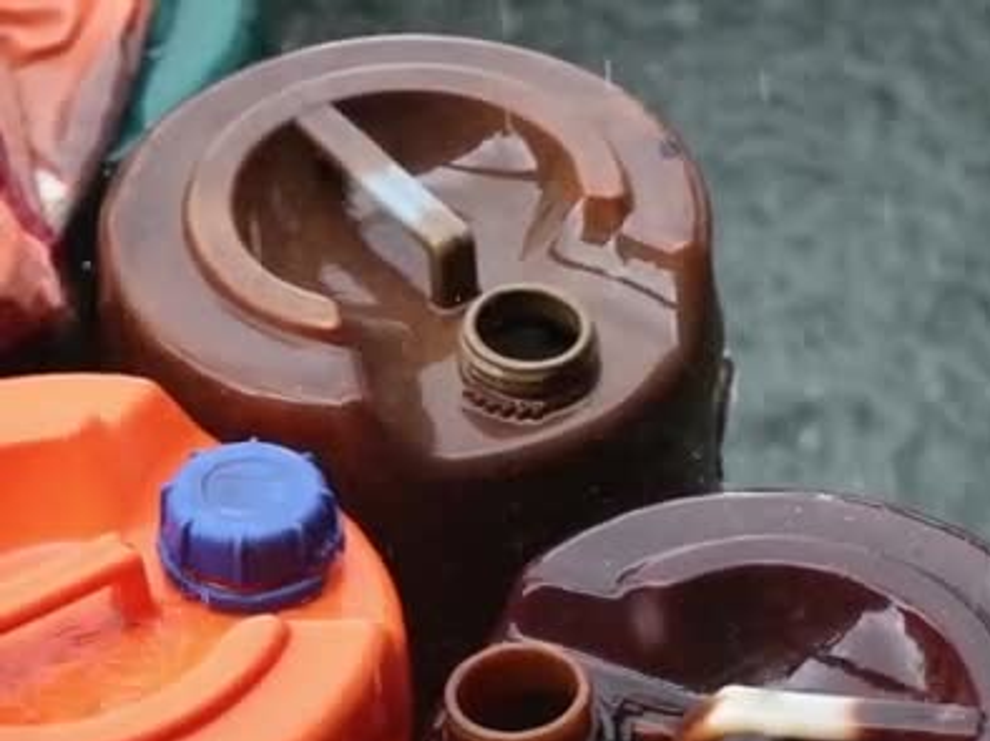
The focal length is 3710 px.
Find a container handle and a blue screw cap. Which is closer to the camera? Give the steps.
Container handle: at (400, 202), depth: about 155.2 cm
Blue screw cap: at (250, 528), depth: about 138.4 cm
Comparison: 138.4 < 155.2
Closer to the camera: blue screw cap
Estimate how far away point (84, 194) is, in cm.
165.5
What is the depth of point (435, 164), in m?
1.637
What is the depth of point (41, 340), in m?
1.584
